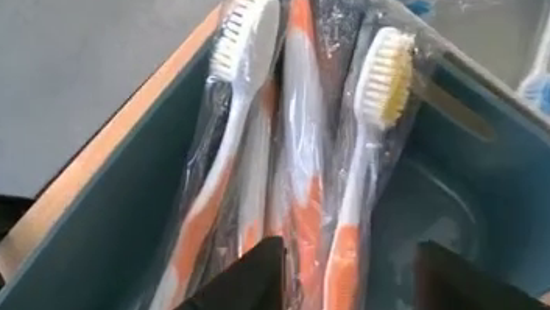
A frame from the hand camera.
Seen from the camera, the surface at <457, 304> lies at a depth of 3.1 inches.
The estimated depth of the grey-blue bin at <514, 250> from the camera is 7.5 inches.
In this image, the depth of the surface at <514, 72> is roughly 8.8 inches.
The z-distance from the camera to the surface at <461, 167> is 8.0 inches.
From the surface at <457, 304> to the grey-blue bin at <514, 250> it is 5.1 inches.
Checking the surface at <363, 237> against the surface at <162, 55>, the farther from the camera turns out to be the surface at <162, 55>.
